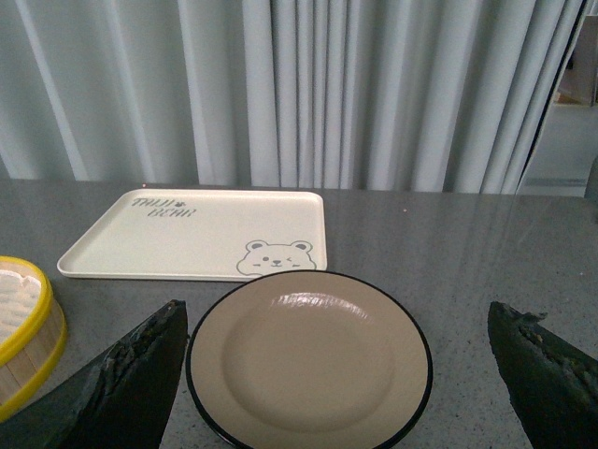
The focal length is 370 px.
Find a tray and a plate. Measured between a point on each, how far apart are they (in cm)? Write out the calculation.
Tray: pixel (159, 233), depth: about 60.4 cm
Plate: pixel (306, 359), depth: about 37.0 cm
Gap in the image plane: about 26.5 cm
Depth gap = 60.4 - 37.0 = 23.4 cm
Straight-line distance = sqrt(gap in the image plane^2 + depth gap^2) = sqrt(26.5^2 + 23.4^2) = 35.4 cm
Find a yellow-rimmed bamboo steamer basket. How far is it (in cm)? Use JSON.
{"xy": [32, 317], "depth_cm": 34.9}
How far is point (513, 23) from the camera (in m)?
0.571
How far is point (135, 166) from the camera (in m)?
0.789
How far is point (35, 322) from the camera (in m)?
0.348
